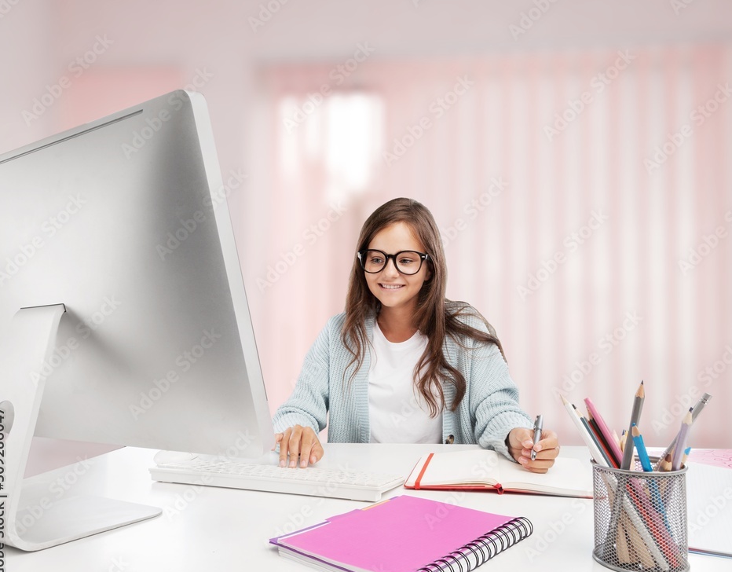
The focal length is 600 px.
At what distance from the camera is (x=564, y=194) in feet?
9.63

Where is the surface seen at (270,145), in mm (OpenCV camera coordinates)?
(-498, -732, 3145)

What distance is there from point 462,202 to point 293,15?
1296mm

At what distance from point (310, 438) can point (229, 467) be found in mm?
148

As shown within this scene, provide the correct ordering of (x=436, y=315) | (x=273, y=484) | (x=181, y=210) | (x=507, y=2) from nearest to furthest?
(x=181, y=210) → (x=273, y=484) → (x=436, y=315) → (x=507, y=2)

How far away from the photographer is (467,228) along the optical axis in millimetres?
2992

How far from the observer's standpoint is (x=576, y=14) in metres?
2.90

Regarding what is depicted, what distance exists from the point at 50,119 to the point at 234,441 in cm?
315

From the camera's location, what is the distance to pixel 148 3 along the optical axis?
10.5 ft

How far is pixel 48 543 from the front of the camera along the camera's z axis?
0.69 meters

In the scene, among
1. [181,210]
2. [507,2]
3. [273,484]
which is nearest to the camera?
[181,210]

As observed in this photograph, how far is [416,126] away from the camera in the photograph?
304 centimetres

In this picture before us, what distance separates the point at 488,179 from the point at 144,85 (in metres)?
1.88

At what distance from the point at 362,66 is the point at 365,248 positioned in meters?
1.75

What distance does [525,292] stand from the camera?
9.70 feet

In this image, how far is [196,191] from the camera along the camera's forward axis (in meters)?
0.59

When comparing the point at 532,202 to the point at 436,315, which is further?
the point at 532,202

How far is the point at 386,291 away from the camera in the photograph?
1.57 m

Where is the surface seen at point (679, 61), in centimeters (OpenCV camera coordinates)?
(151, -108, 287)

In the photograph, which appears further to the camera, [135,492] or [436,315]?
[436,315]

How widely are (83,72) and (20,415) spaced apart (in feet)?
10.1

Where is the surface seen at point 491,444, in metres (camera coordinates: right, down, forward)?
(0.24, 0.31, 1.17)

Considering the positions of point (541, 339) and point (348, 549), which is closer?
point (348, 549)
